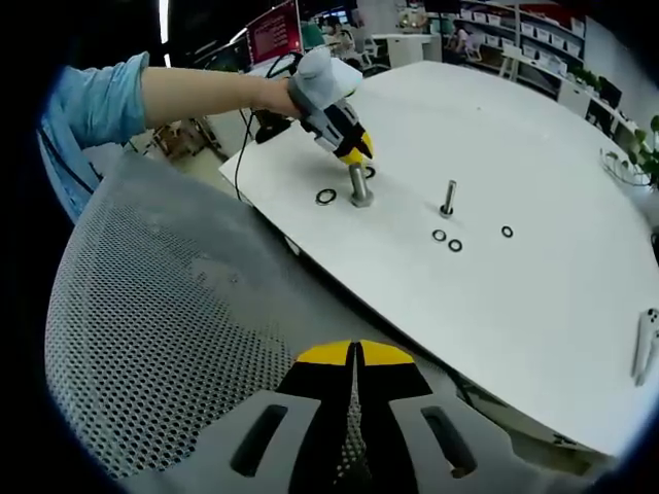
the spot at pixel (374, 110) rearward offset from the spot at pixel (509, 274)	285 mm.
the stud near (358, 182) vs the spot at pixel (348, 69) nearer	The spot at pixel (348, 69).
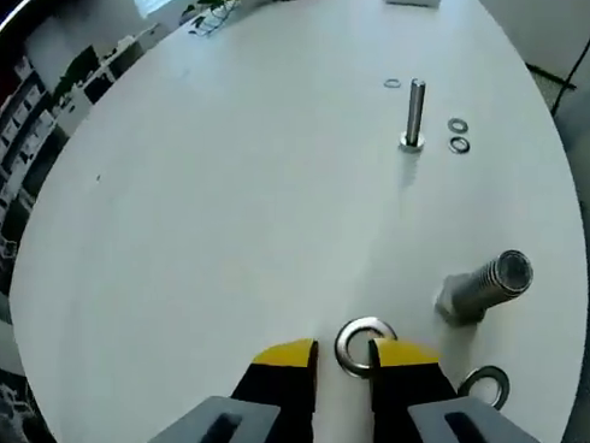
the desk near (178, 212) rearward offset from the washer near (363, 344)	88 mm.
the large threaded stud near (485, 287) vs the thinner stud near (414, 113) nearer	The large threaded stud.
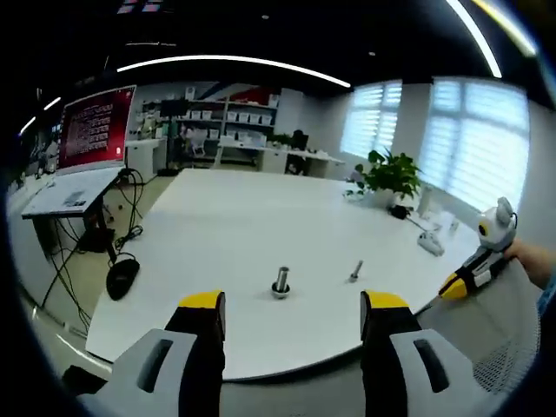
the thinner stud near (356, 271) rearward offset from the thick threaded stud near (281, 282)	74 mm.
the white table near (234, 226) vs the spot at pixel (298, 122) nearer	The white table near (234, 226).
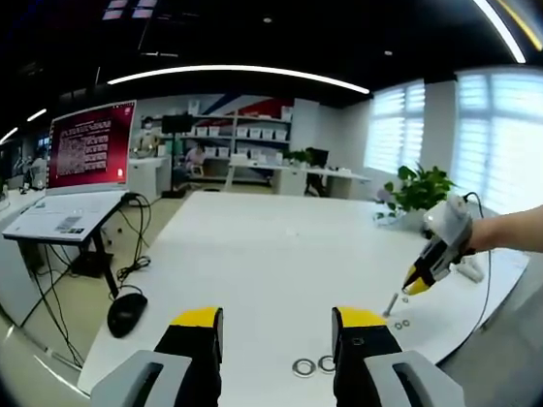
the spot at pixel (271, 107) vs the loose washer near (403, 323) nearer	The loose washer near (403, 323).
